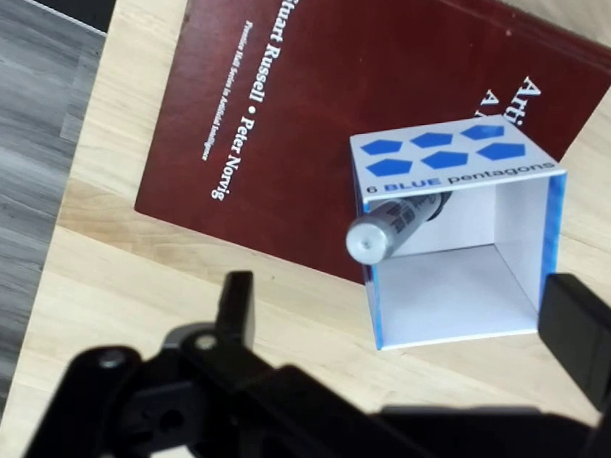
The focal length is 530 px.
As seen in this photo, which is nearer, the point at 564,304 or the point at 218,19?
the point at 564,304

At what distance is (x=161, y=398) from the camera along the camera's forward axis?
110 mm

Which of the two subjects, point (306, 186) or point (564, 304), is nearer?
point (564, 304)

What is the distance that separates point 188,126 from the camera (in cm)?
32.3

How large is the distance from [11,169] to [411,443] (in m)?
1.431

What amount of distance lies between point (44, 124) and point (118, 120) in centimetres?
102.4

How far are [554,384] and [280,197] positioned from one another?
30.5 cm

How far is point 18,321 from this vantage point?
1.503m

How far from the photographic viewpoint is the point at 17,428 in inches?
18.92

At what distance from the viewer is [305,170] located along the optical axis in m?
0.336

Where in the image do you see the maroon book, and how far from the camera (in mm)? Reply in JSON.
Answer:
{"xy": [267, 139], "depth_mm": 326}

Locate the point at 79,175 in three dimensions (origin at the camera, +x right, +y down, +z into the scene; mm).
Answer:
(-159, -38, 374)

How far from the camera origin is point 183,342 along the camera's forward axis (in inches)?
4.47

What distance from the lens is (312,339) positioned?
0.441 m

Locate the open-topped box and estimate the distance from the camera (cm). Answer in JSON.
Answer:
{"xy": [456, 154], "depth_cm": 27.6}

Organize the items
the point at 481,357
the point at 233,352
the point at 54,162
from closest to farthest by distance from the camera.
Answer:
the point at 233,352, the point at 481,357, the point at 54,162

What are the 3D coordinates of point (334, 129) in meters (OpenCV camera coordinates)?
(0.017, -0.060, 0.323)

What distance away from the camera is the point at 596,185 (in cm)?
38.1

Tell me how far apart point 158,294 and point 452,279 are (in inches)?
8.93
